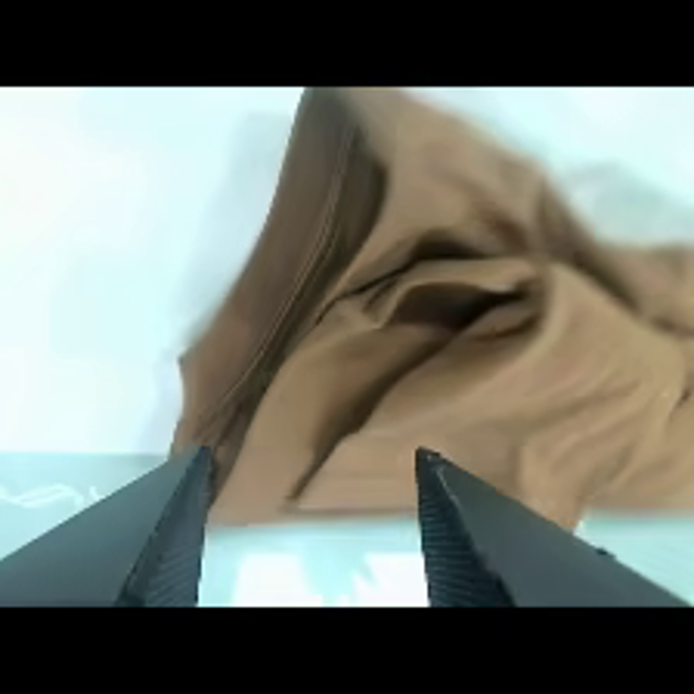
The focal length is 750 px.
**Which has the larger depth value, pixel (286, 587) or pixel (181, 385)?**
pixel (286, 587)

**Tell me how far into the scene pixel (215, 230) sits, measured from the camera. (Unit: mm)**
roughly 292 mm

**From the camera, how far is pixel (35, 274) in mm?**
roughly 271 mm

